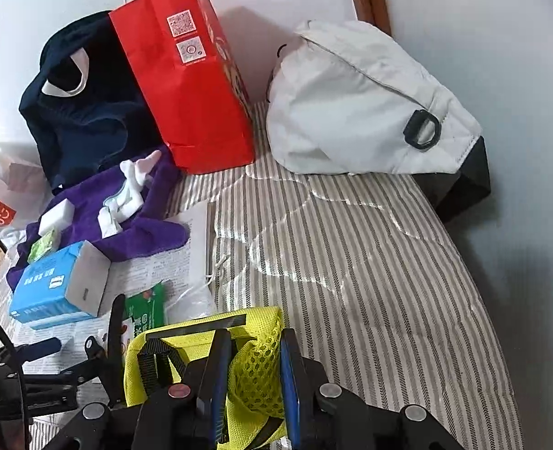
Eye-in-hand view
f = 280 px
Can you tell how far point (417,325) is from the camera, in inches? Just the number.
7.6

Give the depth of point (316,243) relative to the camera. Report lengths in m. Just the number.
0.270

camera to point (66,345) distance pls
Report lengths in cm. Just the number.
24.8

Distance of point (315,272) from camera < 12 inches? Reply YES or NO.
YES

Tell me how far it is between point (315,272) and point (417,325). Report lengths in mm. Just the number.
102

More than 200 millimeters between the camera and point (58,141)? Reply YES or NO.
YES

